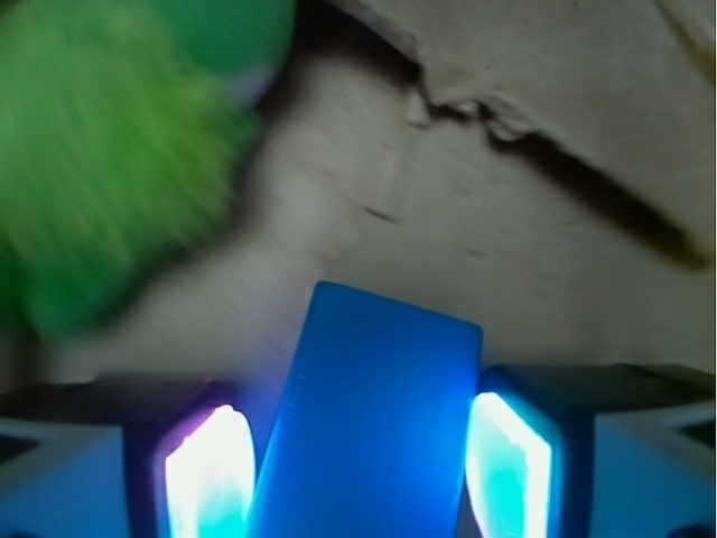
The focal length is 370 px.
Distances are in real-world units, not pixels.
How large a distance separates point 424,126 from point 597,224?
5.2cm

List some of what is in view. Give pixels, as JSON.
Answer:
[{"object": "blue block", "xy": [371, 415]}]

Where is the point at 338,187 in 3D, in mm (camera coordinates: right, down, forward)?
(0, -21, 90)

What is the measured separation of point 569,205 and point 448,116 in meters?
0.039

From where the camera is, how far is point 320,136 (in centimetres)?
9.1

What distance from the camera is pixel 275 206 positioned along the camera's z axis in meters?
0.088

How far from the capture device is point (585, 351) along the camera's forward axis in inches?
3.47

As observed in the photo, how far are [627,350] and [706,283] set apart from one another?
33 mm

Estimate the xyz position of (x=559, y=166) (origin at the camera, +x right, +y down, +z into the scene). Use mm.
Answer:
(57, -28, 93)

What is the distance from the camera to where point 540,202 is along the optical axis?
0.092 metres

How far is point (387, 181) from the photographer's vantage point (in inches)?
3.56

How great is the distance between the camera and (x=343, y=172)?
0.090 m

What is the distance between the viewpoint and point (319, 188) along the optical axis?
0.089 m

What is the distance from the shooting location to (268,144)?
9.0 centimetres

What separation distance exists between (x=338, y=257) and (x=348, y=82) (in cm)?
4.5
